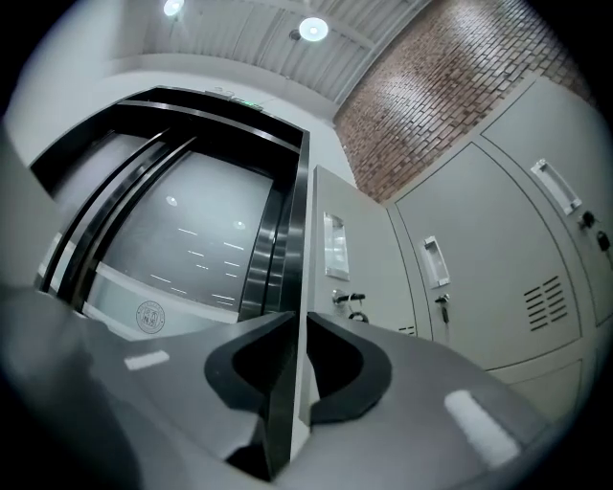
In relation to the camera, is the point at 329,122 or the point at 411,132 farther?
the point at 329,122

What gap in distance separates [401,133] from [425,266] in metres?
1.213

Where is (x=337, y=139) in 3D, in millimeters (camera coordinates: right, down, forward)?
(488, -1603, 1934)

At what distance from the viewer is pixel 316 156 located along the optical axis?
1173 mm

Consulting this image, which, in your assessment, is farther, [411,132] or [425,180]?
[411,132]

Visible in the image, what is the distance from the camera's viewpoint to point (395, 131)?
0.927m

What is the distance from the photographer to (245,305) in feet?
1.868

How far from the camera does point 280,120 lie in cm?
116.9

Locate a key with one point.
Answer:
(352, 303)

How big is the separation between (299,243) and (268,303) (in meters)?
0.284

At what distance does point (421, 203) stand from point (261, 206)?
0.816 m

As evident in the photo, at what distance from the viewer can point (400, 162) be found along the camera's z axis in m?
0.842

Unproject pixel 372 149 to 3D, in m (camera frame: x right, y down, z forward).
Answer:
(0.627, -0.885, 1.167)

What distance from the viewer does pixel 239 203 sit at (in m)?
0.803

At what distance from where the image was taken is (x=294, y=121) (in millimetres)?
1549

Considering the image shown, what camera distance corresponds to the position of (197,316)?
0.461 meters

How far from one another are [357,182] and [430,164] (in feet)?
2.243
